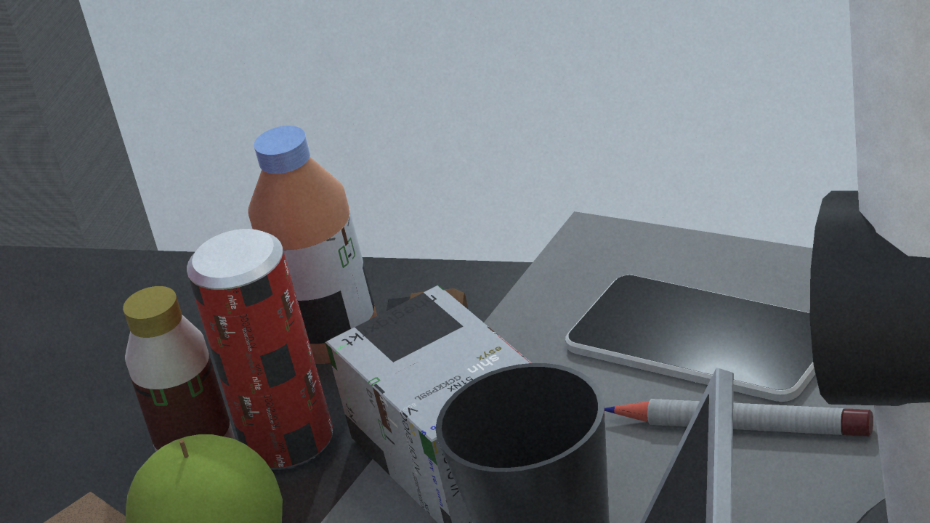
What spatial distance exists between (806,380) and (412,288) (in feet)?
0.895

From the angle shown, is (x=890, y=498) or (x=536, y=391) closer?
(x=890, y=498)

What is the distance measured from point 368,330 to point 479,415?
0.129 meters

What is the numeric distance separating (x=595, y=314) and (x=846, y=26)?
78.83 inches

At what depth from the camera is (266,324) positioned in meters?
1.323

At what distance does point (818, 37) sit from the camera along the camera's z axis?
3.341m

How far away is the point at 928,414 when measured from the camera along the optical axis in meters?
1.082

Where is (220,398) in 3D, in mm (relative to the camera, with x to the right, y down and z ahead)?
(-138, 77, 1388)

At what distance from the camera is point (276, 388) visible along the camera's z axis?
134.6 cm

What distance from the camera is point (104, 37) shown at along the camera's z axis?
12.256 feet

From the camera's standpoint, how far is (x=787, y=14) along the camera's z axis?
11.179ft

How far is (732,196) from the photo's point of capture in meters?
3.067

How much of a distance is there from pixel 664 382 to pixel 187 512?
0.286 meters

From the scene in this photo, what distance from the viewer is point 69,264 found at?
1.601 metres

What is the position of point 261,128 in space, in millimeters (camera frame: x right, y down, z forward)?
(-283, -184, 3423)

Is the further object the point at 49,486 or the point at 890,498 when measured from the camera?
the point at 49,486

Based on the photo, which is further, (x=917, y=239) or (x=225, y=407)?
(x=225, y=407)
